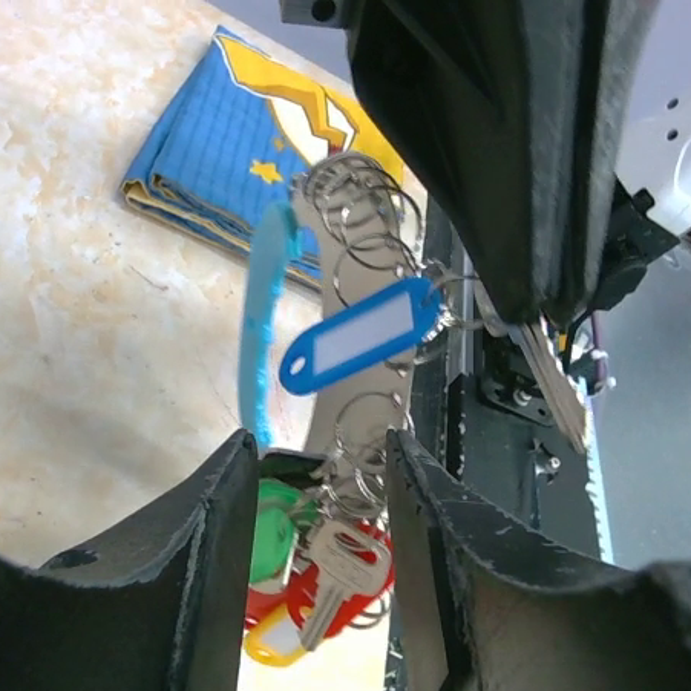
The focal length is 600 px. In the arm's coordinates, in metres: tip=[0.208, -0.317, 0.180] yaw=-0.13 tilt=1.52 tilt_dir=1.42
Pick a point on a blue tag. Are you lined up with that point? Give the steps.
Blue tag: pixel (391, 320)
Spot straight below the gripper: (313, 456)
Offset right in the image ≈ 0.005 m
Offset up in the image ≈ 0.019 m
Image right, in the arm's axes = (cos(yaw), sin(yaw)) = (cos(-0.13), sin(-0.13)) = (0.992, -0.130)
Image up, in the arm's axes = (-sin(yaw), cos(yaw)) = (0.130, 0.992)
Move = offset right × image right + offset up × image up = 0.005 × (0.992, -0.130) + 0.019 × (0.130, 0.992) = (0.007, 0.018) m
Target = tip + move = (0.208, -0.317) + (0.007, 0.018) = (0.215, -0.299) m
Length of the move = √(0.007² + 0.018²) = 0.019 m
Lined up (within 0.02 m)? 0.019 < 0.02, so yes
